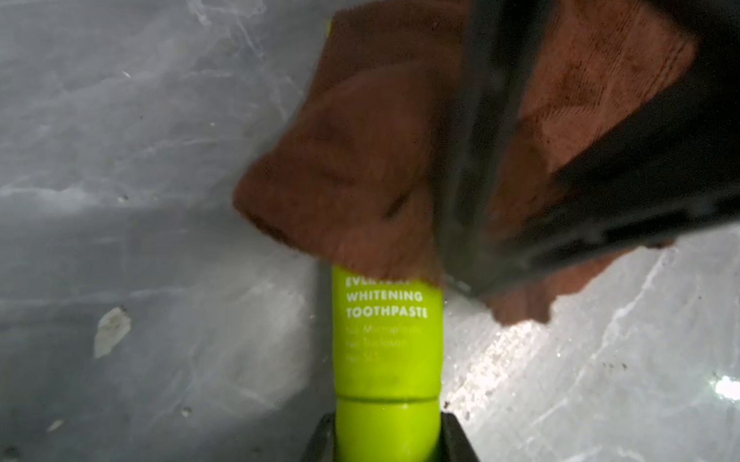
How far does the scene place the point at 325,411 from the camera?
104 mm

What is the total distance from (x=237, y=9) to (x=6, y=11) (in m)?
0.07

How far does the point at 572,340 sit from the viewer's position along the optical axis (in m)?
0.12

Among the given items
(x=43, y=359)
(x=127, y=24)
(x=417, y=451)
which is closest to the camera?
(x=417, y=451)

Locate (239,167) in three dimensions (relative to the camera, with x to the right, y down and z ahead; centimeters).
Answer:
(-4.4, -2.0, 12.0)

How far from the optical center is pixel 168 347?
105 millimetres

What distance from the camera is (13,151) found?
115 millimetres

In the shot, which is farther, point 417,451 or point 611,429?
point 611,429

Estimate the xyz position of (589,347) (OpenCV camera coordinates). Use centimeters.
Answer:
(8.2, 4.1, 11.6)

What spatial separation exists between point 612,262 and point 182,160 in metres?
0.16

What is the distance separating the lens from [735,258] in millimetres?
130

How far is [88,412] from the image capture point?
99 mm

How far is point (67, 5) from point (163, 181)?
0.233ft

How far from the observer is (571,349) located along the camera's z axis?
0.377 feet

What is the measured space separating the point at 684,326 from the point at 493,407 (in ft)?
0.29

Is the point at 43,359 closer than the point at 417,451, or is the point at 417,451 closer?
the point at 417,451

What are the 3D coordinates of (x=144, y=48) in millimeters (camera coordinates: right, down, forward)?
(-79, -61, 127)

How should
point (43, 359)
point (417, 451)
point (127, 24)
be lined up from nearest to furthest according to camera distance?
point (417, 451) < point (43, 359) < point (127, 24)

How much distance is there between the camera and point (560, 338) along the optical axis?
0.12m

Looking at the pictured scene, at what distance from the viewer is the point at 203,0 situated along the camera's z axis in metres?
0.13

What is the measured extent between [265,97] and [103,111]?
52mm

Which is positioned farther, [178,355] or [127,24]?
[127,24]
